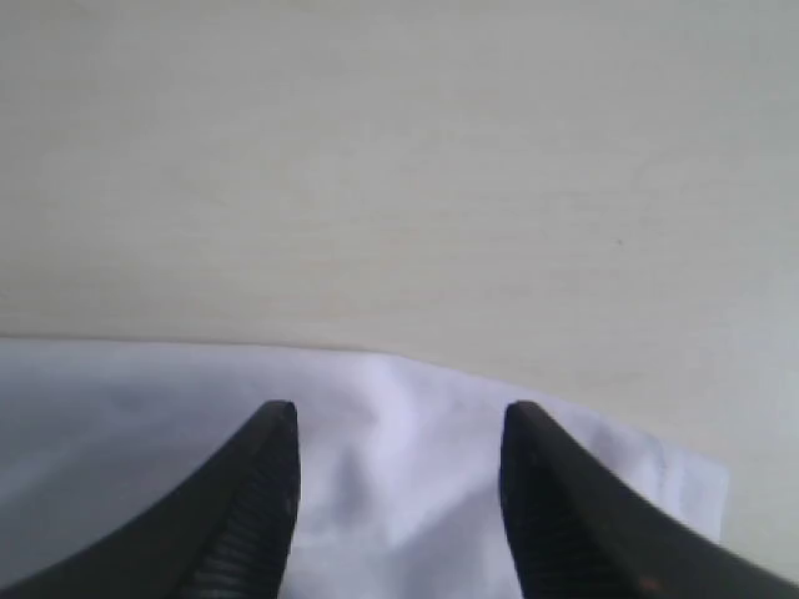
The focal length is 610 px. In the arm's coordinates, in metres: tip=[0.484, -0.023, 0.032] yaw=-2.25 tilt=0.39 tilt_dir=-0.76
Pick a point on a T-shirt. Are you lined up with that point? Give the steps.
T-shirt: at (400, 488)
Spot straight below the gripper: (384, 394)
Offset right in the image: about 0.005 m
Offset up in the image: about -0.025 m
Image right, in the arm's axes = (cos(yaw), sin(yaw)) = (cos(-2.25), sin(-2.25)) = (-0.628, -0.778)
Image up, in the arm's axes = (-sin(yaw), cos(yaw)) = (0.778, -0.628)
Move = offset right * image right + offset up * image up = 0.005 * (-0.628, -0.778) + (-0.025) * (0.778, -0.628) = (-0.023, 0.012) m
New position = tip + move = (0.484, -0.023) + (-0.023, 0.012) = (0.461, -0.011) m
Distance to move = sqrt((-0.023)^2 + 0.012^2) = 0.026 m
Lined up (within 0.02 m)? 0.026 >= 0.02, so no
